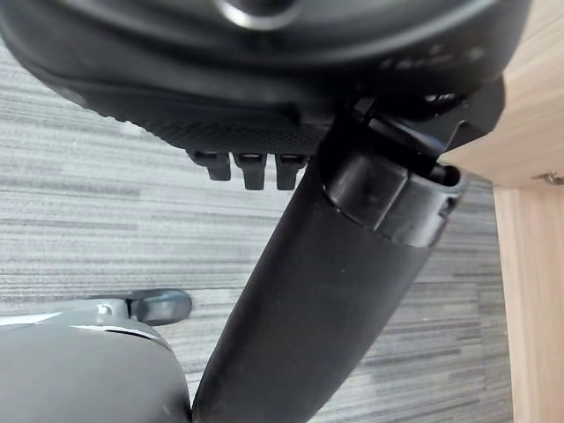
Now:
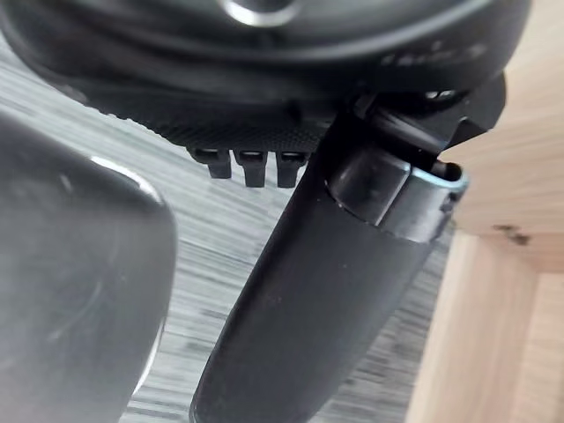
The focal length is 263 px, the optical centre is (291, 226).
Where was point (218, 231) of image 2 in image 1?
hidden
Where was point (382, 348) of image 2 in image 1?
[469, 315]
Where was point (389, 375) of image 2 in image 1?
[483, 335]
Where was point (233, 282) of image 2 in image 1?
hidden
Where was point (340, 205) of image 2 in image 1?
moved
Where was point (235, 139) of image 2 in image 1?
on the gripper
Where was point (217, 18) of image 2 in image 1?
on the gripper
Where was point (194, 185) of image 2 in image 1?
hidden
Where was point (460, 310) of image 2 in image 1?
[523, 258]
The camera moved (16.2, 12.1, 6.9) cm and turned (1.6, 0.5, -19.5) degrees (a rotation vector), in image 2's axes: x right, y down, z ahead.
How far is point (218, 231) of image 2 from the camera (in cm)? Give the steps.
Same point in image 1: hidden, so can't triangulate
Depth ≈ 58.2 cm
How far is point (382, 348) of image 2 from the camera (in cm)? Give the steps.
Same point in image 1: (469, 315)
Lens distortion: small
With the camera's turn undone = (469, 315) rotated by (-1.6, -0.5, 19.5) degrees = (427, 377)
Shift in x = 427 − 382 = 45 px
Pixels from centre = 427 − 291 = 136 px
Depth = (focal length × move right − pixels from centre × move ahead) / shift = (263 × 16.2 − 136 × 6.9) / 45 = (4260.6 − 938.4) / 45 = 3322.2 / 45 = 73.8 cm
